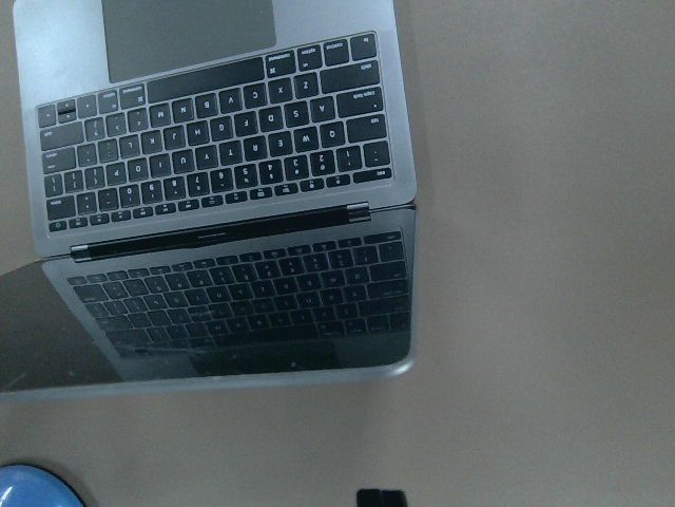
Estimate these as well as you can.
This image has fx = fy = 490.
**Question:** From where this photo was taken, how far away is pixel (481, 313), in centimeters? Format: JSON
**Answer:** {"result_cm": 32}

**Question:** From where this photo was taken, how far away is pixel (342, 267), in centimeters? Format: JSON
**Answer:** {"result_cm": 23}

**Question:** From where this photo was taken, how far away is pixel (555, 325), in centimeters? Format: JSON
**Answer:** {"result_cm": 31}

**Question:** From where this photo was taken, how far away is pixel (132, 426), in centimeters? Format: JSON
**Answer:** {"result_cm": 38}

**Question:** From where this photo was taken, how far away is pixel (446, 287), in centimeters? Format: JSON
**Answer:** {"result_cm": 33}

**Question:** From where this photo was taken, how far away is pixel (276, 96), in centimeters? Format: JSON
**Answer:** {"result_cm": 35}

